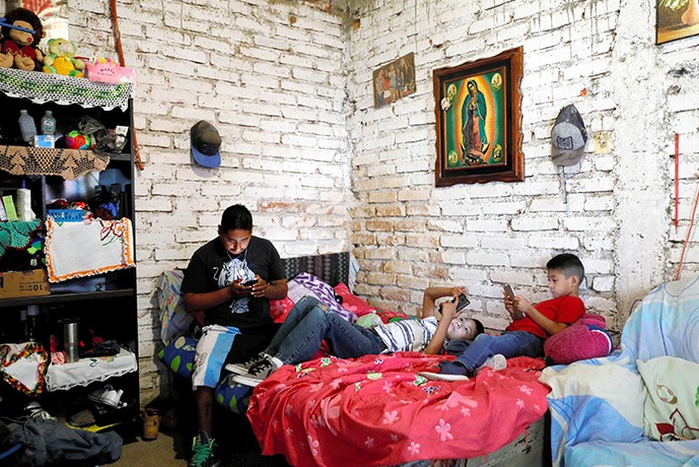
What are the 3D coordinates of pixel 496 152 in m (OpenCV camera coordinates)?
(0.97, -0.53, 3.38)

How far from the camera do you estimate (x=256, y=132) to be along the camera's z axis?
401 cm

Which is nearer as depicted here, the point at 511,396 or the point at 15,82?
the point at 511,396

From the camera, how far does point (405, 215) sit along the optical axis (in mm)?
4048

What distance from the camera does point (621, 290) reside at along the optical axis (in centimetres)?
282

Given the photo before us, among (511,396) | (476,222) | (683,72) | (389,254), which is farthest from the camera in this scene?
(389,254)

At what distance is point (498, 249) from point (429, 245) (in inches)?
23.5

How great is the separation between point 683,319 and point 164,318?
2.91 meters

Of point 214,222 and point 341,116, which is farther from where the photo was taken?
point 341,116

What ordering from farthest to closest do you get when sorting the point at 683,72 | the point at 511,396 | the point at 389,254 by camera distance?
the point at 389,254 > the point at 683,72 > the point at 511,396

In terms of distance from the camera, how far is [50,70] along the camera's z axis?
2.82 metres

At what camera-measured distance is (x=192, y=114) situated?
3703mm

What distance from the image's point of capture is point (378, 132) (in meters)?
4.25

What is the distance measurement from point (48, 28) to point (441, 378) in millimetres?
3105

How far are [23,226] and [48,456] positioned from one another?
117 cm

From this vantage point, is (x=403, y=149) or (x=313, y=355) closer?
(x=313, y=355)

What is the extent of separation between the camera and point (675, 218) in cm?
263

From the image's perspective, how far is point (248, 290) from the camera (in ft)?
9.62

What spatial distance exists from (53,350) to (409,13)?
11.2 feet

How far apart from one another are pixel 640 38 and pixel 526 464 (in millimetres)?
2235

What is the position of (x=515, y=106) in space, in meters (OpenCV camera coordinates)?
(1.06, -0.81, 3.26)

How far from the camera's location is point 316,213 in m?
4.34

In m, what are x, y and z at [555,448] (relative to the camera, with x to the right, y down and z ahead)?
(0.85, 0.88, 2.11)
